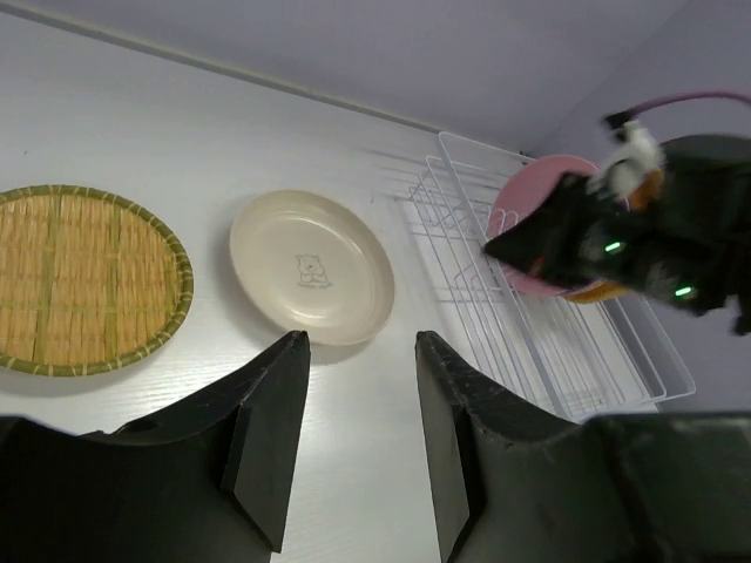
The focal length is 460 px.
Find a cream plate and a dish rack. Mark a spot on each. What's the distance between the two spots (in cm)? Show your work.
Cream plate: at (311, 266), depth: about 51.7 cm
Dish rack: at (577, 360), depth: about 70.6 cm
Gap in the image plane: about 40.6 cm
Depth gap = 70.6 - 51.7 = 18.9 cm
Straight-line distance = sqrt(gap in the image plane^2 + depth gap^2) = sqrt(40.6^2 + 18.9^2) = 44.8 cm
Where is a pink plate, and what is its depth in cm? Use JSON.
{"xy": [528, 188], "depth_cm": 66.6}
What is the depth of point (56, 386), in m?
0.33
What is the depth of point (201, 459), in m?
0.06
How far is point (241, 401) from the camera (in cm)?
8.6
